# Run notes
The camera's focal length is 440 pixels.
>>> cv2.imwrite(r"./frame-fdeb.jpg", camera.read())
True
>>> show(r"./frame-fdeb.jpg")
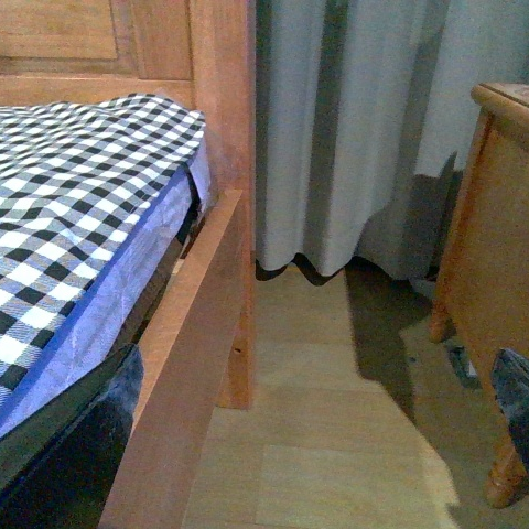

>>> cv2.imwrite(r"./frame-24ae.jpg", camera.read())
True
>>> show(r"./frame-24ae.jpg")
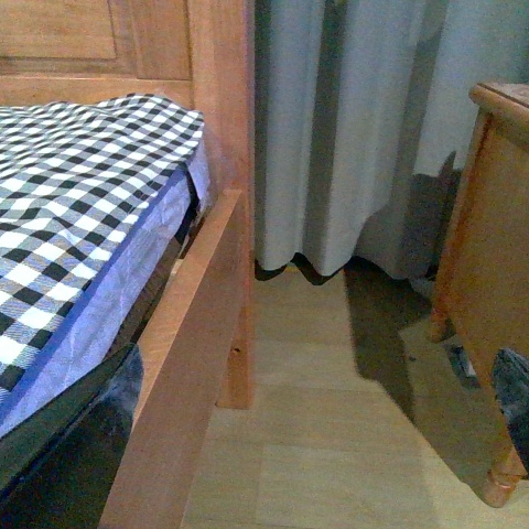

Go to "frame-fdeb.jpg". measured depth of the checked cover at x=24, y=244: 22.4 centimeters
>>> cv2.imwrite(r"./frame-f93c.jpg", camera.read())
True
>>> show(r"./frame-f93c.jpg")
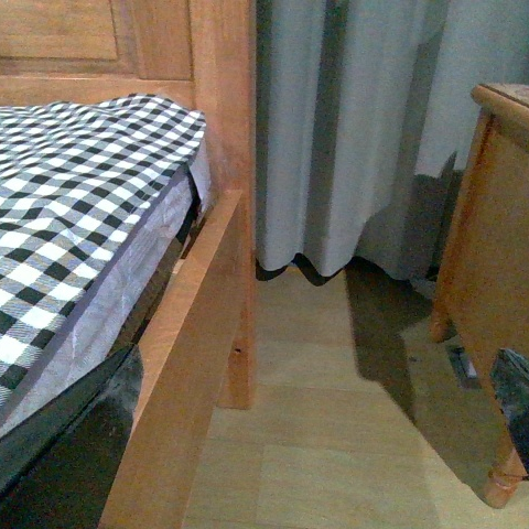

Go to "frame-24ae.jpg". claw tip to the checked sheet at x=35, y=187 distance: 25.1 centimeters
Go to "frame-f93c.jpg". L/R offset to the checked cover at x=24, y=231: left 14.2 centimeters
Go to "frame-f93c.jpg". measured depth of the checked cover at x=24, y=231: 23.1 centimeters
